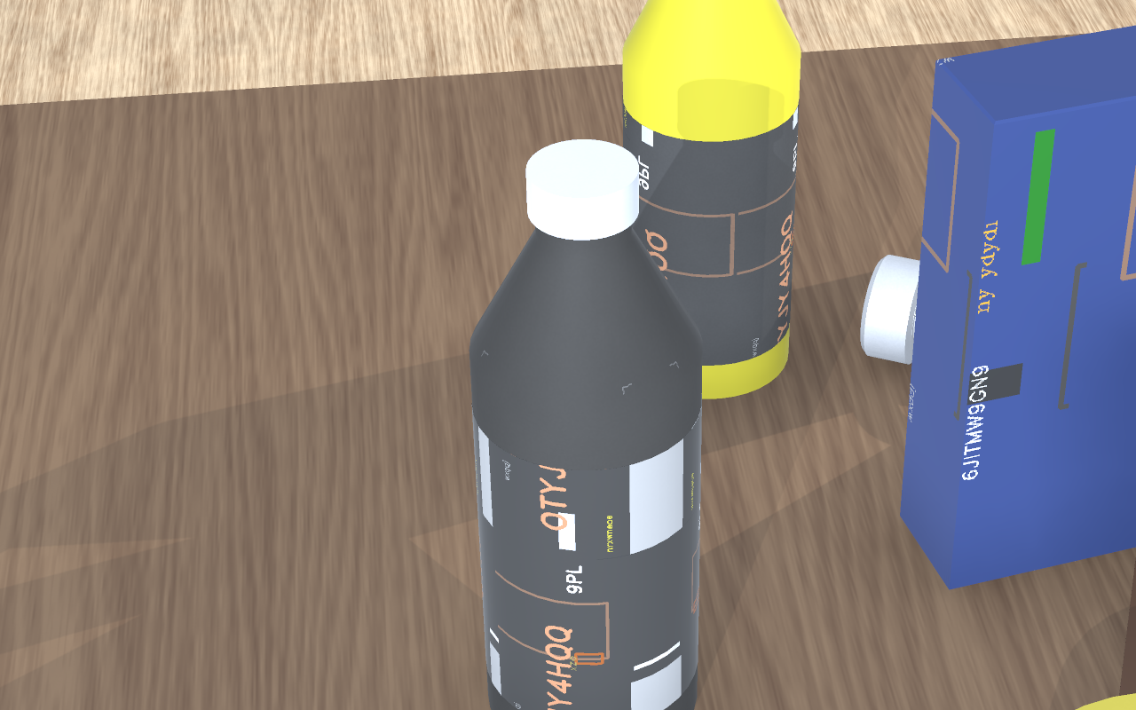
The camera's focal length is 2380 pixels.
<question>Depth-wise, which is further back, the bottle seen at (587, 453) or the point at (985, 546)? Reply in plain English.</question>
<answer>The point at (985, 546) is the more distant one.</answer>
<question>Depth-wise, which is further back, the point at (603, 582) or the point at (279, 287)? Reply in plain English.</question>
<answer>The point at (279, 287) is the more distant one.</answer>
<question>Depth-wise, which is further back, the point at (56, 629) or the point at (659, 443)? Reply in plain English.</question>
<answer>The point at (56, 629) is the more distant one.</answer>
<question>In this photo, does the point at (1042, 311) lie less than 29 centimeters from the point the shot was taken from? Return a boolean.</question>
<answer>false</answer>
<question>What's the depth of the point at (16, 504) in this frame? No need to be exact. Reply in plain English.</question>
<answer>Depth: 82 centimeters.</answer>
